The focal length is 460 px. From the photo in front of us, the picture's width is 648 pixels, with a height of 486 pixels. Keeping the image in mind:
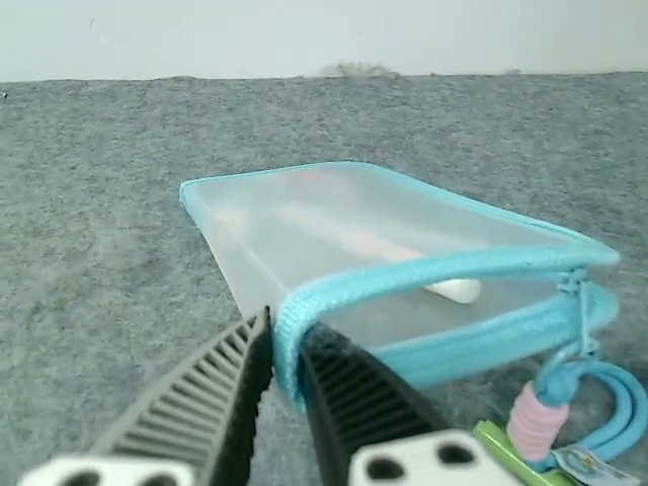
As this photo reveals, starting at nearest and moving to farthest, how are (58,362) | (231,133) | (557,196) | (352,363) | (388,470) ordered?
(388,470)
(352,363)
(58,362)
(557,196)
(231,133)

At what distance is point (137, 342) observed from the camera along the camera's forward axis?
251 mm

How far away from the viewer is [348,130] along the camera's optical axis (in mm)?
410

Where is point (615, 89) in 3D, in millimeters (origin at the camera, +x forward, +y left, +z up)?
(462, -296, 157)

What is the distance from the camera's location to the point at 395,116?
426 mm

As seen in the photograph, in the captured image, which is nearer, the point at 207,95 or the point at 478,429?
the point at 478,429

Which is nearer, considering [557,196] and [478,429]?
[478,429]

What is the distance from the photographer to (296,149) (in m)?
0.388

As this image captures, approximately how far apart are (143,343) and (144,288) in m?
0.041

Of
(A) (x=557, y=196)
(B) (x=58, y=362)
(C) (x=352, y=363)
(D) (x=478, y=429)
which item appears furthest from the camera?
(A) (x=557, y=196)

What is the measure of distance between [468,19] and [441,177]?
195 mm

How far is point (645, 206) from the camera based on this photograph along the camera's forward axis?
33.5cm

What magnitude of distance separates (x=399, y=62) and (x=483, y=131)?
0.125m

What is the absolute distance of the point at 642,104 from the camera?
1.447ft

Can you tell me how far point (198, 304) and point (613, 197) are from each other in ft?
1.008

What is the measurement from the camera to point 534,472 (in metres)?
0.192

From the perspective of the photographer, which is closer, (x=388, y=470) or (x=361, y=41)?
(x=388, y=470)

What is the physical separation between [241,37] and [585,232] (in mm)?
346

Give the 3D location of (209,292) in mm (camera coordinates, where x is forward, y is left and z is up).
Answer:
(276, 68, -29)

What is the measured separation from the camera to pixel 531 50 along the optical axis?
47.9 cm

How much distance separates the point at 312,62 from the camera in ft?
1.531

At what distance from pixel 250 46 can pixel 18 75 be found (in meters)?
0.226

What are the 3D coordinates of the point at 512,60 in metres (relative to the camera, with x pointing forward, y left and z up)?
(0.486, -0.202, 0.195)
